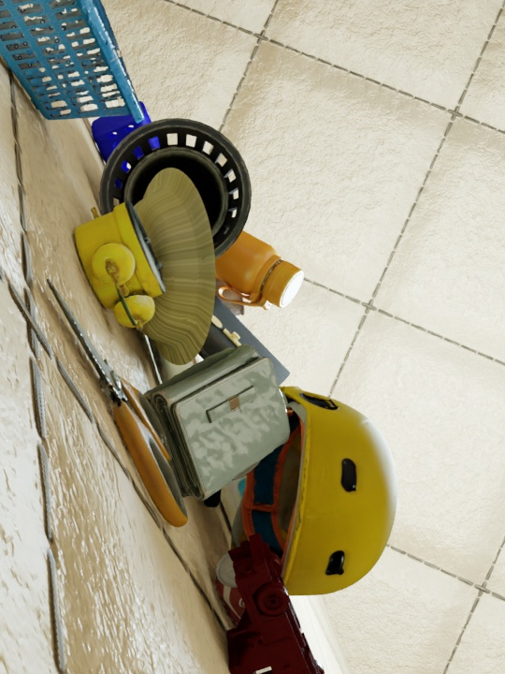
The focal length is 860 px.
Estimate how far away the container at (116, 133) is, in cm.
121.3
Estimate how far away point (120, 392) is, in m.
0.564
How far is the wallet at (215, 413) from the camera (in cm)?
72.9
